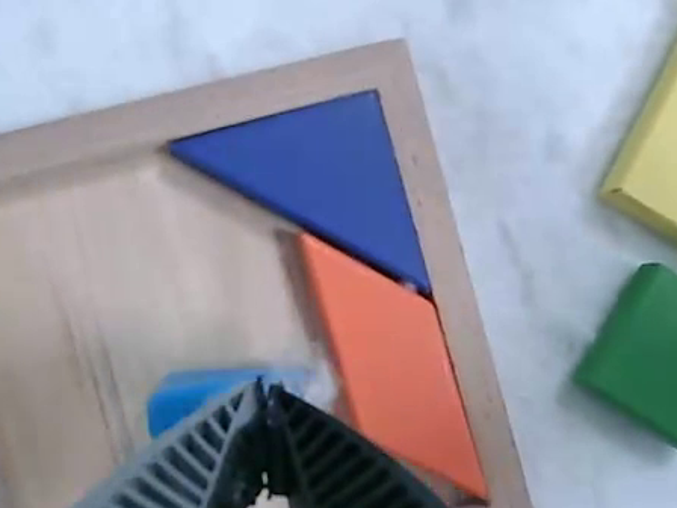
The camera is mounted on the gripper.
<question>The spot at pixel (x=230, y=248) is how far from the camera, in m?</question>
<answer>0.142</answer>
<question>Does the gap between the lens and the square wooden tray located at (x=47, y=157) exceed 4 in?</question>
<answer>Yes.</answer>
